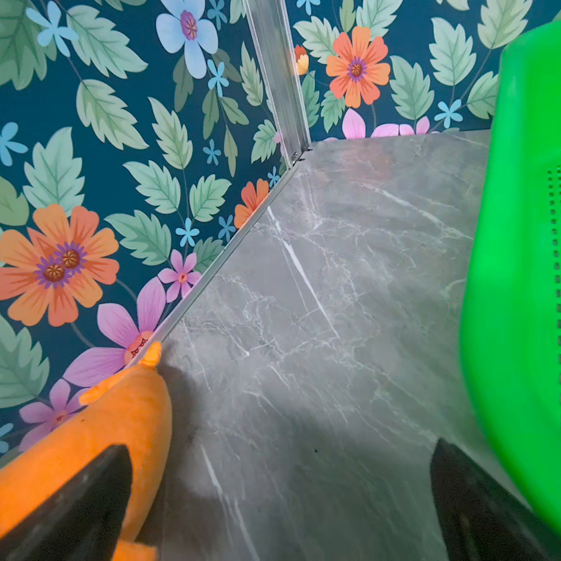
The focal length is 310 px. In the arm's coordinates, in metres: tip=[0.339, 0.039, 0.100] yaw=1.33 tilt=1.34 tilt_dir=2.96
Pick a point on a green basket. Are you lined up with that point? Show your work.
Green basket: at (498, 291)
Going straight down, the gripper lands at: (331, 537)
Offset right in the picture ~ 0.075 m
Offset up in the picture ~ 0.038 m
Picture right, in the arm's axes = (cos(yaw), sin(yaw)) = (cos(1.33), sin(1.33)) = (0.238, 0.971)
Picture up, in the arm's axes = (-sin(yaw), cos(yaw)) = (-0.971, 0.238)
Move = offset right * picture right + offset up * picture up = 0.075 * (0.238, 0.971) + 0.038 * (-0.971, 0.238) = (-0.019, 0.082) m
New position = tip + move = (0.339, 0.039) + (-0.019, 0.082) = (0.320, 0.121) m
Length of the move = sqrt((-0.019)**2 + 0.082**2) = 0.084 m
Lined up (within 0.02 m)? 0.084 >= 0.02, so no
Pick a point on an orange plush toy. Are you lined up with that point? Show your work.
Orange plush toy: at (85, 447)
Going straight down, the gripper lands at: (331, 537)
Offset right in the picture ~ -0.110 m
Offset up in the picture ~ 0.029 m
Picture right, in the arm's axes = (cos(yaw), sin(yaw)) = (cos(1.33), sin(1.33)) = (0.238, 0.971)
Picture up, in the arm's axes = (-sin(yaw), cos(yaw)) = (-0.971, 0.238)
Move = offset right * picture right + offset up * picture up = -0.110 * (0.238, 0.971) + 0.029 * (-0.971, 0.238) = (-0.054, -0.100) m
New position = tip + move = (0.339, 0.039) + (-0.054, -0.100) = (0.285, -0.061) m
Length of the move = sqrt((-0.054)**2 + (-0.100)**2) = 0.114 m
Lined up (within 0.02 m)? 0.114 >= 0.02, so no
